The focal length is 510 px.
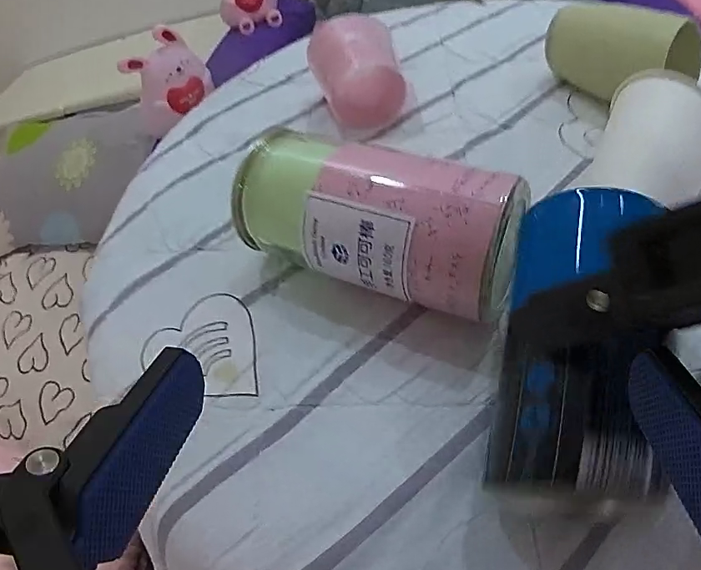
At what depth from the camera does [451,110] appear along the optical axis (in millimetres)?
340

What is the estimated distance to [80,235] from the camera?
97.5cm

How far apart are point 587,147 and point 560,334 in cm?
20.0

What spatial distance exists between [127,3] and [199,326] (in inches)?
54.67

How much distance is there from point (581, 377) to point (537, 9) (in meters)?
0.433

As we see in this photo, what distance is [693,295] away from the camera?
0.078 metres

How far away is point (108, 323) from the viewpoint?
27.0cm

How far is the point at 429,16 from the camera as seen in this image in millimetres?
453

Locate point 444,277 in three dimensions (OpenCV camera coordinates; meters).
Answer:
(0.037, -0.003, 0.200)

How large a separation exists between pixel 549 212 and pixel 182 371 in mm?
143

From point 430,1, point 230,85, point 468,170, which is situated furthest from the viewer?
point 430,1

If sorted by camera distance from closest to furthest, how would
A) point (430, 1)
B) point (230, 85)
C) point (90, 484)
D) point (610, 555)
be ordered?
point (90, 484), point (610, 555), point (230, 85), point (430, 1)

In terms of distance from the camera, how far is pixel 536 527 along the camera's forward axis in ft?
0.547

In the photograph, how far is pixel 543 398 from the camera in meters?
0.149

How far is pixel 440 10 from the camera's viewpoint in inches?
18.09

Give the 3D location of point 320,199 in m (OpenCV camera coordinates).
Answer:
(-0.013, -0.037, 0.221)

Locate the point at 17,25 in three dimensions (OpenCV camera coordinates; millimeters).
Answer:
(-1142, -782, 1278)

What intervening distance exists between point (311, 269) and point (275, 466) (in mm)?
106

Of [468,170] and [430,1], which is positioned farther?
[430,1]

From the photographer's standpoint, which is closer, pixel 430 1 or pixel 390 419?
pixel 390 419

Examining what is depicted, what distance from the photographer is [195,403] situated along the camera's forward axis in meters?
0.112

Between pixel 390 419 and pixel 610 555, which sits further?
pixel 390 419

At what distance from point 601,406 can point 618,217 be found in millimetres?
72
